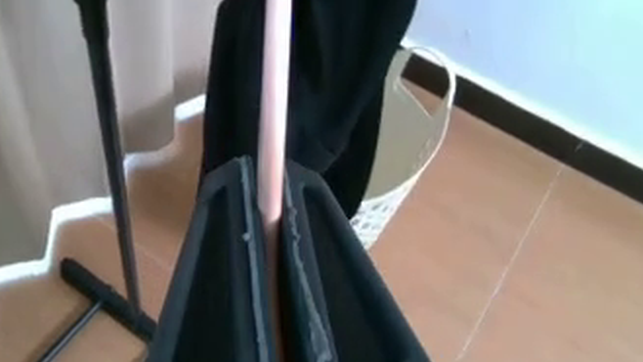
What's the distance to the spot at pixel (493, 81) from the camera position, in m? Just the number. 1.609
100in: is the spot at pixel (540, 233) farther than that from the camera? no
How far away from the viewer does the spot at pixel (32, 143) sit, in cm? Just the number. 113.6
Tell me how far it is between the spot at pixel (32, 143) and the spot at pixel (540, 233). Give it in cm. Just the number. 111.3
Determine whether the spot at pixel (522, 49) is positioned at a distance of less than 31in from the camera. no
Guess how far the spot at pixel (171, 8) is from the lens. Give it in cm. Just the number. 121.7
